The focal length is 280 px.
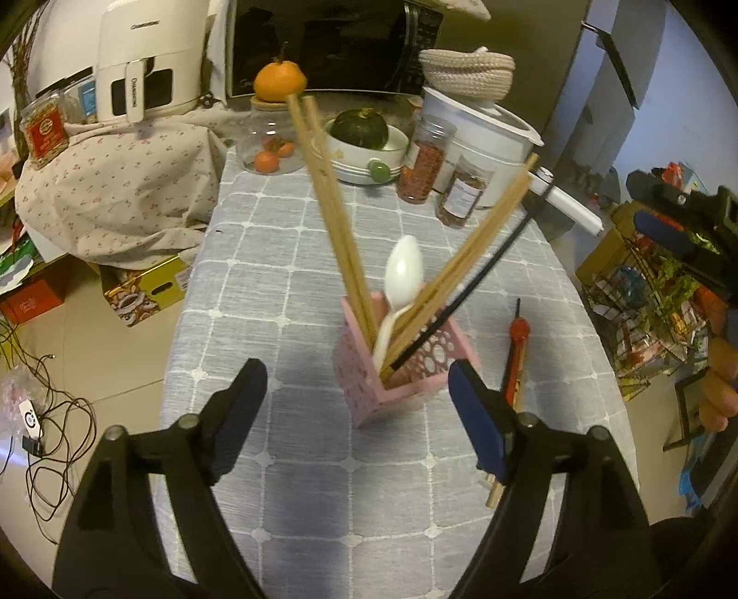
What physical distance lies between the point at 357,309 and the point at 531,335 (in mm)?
277

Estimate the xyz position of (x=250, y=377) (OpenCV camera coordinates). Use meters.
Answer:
(-0.038, 0.032, 0.094)

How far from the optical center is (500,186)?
0.44m

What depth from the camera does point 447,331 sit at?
0.644 feet

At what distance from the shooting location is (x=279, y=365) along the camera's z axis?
25.1cm

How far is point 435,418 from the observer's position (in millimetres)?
243

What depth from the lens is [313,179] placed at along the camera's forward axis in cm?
12.9

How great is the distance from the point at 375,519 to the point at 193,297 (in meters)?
0.28

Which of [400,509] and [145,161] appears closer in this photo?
[400,509]

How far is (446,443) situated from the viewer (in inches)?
8.92

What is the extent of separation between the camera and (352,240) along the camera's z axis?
156 millimetres

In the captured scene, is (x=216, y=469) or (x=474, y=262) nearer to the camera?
(x=216, y=469)

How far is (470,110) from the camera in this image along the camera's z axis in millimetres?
341

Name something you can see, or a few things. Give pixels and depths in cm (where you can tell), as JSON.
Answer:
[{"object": "white spoon", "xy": [406, 272], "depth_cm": 18.5}, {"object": "grey checked tablecloth", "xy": [277, 286], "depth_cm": 30.5}, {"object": "red-handled utensil", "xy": [517, 350], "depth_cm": 29.6}, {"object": "glass jar", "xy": [272, 148]}, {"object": "pink perforated holder", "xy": [406, 373]}, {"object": "black chopstick", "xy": [478, 278], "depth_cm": 17.8}]

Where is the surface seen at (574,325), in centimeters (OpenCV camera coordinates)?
(34.6, 5.7, 34.8)

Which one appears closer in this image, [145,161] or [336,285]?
[336,285]

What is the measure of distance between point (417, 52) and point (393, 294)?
57.9 centimetres

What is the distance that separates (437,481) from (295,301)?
0.23 m
